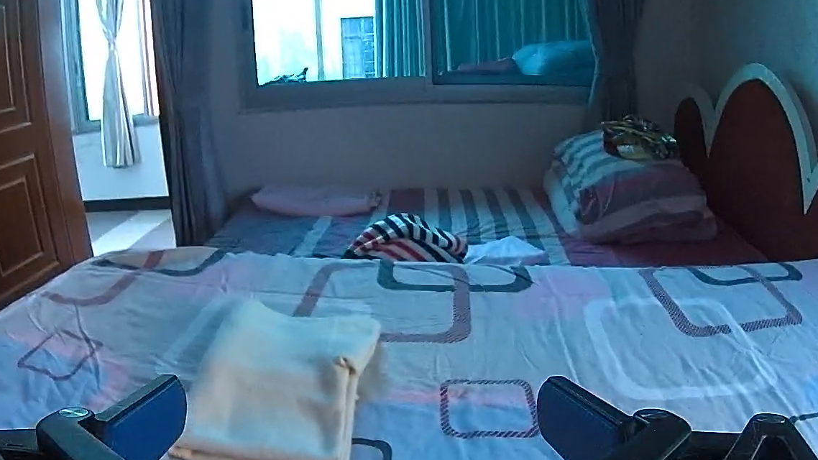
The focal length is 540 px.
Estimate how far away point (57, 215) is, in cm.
258.7
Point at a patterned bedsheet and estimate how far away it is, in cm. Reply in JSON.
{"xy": [713, 362], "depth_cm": 56.1}
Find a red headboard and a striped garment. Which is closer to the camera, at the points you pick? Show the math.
Red headboard: pixel (796, 203), depth ≈ 122.5 cm
Striped garment: pixel (401, 236), depth ≈ 136.2 cm
Compare the depths: 122.5 < 136.2
Closer to the camera: red headboard
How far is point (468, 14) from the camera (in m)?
2.258
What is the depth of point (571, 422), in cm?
10.8
